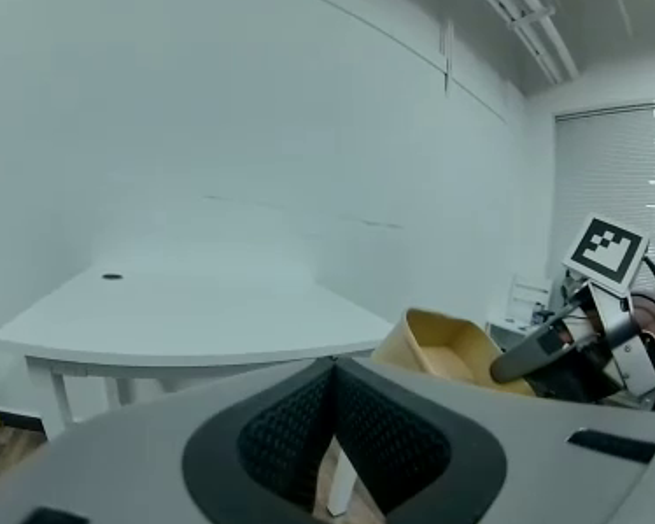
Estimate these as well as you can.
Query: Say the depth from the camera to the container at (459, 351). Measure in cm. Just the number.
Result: 26.8
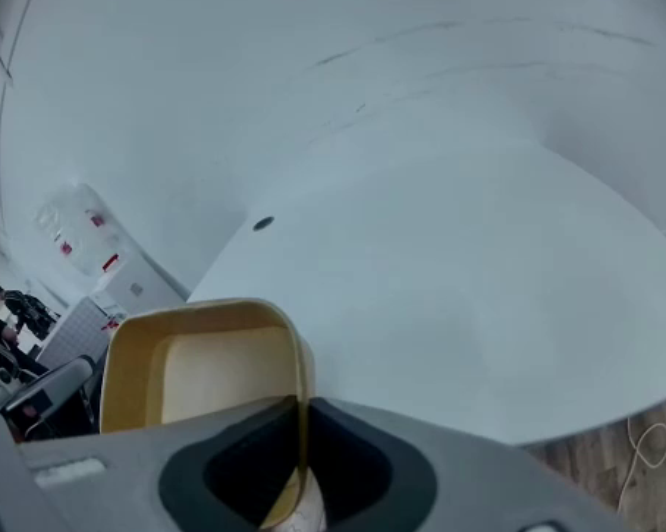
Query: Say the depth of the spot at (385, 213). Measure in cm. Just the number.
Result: 43.7
